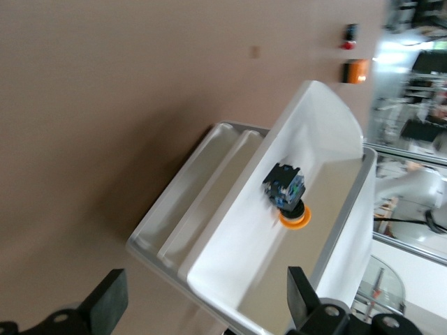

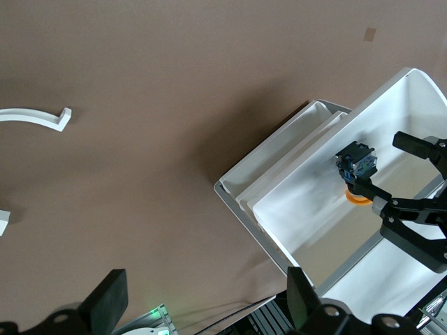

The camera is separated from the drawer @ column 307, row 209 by 0.356 m.
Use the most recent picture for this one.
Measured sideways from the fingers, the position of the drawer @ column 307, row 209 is 0.117 m right.
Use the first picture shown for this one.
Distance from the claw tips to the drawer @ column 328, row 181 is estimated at 0.269 m.
